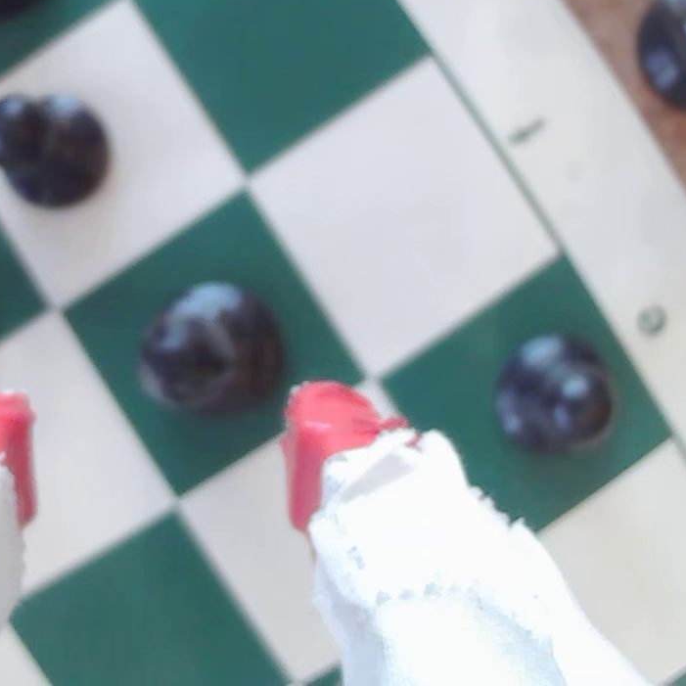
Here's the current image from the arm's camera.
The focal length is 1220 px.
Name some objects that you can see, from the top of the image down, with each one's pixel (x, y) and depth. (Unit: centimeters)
1. black chess piece: [216, 347], 16.0 cm
2. black chess piece: [555, 394], 15.9 cm

